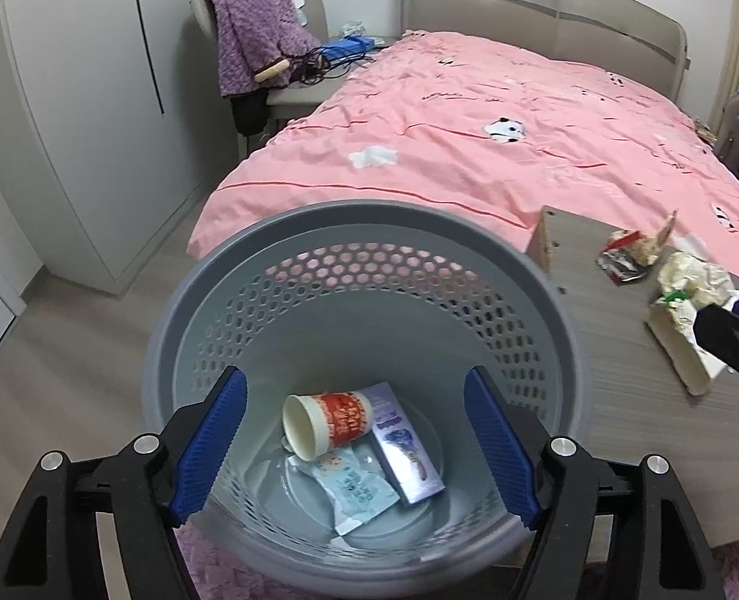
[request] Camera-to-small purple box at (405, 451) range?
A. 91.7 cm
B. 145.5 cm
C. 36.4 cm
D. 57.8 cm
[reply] C
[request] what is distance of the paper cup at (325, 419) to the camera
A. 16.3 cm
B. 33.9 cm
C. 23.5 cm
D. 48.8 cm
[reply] B
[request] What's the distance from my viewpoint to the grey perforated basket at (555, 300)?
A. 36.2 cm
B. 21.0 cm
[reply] B
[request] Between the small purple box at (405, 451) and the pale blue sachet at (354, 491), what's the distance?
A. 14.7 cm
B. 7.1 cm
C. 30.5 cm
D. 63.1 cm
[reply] B
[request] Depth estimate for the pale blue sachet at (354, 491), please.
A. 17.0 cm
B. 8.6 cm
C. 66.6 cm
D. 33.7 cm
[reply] D
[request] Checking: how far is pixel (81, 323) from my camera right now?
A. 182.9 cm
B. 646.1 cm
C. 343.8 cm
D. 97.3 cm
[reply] D
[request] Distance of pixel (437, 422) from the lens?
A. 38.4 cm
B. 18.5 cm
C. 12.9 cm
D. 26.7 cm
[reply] A
